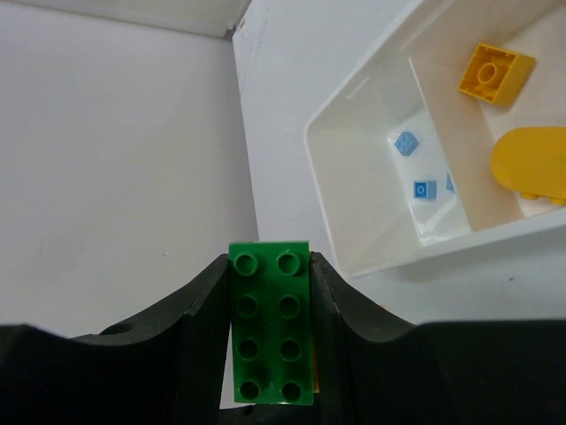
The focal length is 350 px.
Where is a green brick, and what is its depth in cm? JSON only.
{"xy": [271, 323], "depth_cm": 13.4}
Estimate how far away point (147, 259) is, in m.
0.646
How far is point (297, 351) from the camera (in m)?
0.132
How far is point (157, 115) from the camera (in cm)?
69.1
